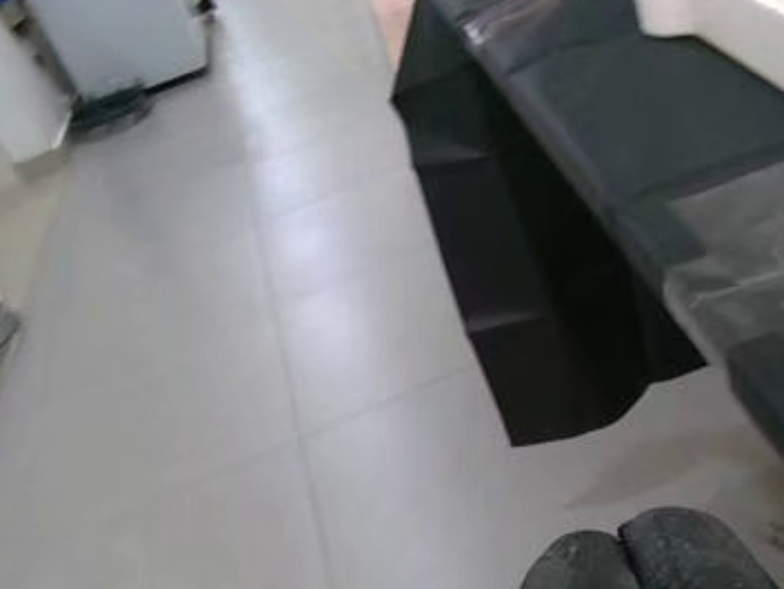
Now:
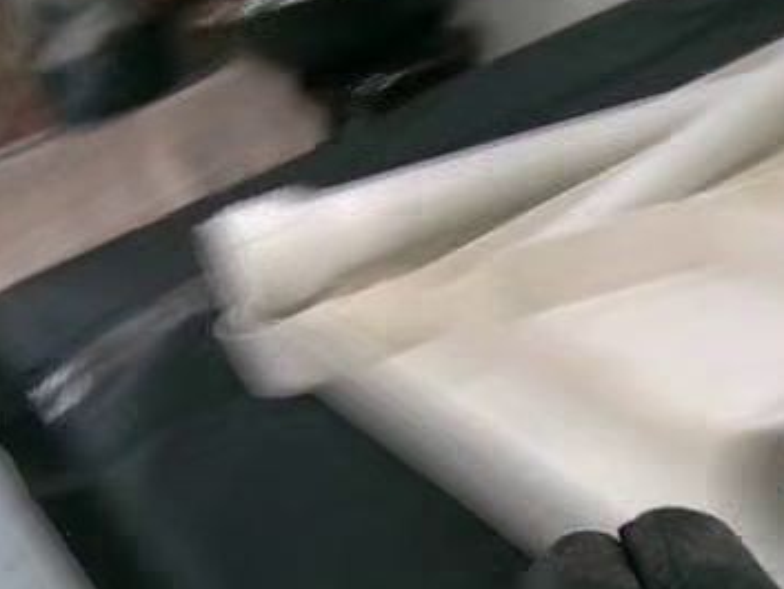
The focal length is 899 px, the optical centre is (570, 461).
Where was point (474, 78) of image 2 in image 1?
out of view
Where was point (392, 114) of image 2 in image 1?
out of view
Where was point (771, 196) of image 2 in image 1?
out of view
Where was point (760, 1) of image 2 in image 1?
out of view
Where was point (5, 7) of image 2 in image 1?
out of view
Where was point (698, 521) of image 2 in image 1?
on the gripper
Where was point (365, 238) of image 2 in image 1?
out of view
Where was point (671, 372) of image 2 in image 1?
out of view
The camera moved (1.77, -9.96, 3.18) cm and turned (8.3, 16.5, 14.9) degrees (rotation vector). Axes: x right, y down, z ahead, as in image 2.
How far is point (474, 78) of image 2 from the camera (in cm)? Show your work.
Same point in image 1: out of view, so can't triangulate
Estimated depth ~ 83.5 cm
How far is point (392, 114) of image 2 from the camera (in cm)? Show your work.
Same point in image 1: out of view, so can't triangulate
Estimated depth ~ 83.0 cm
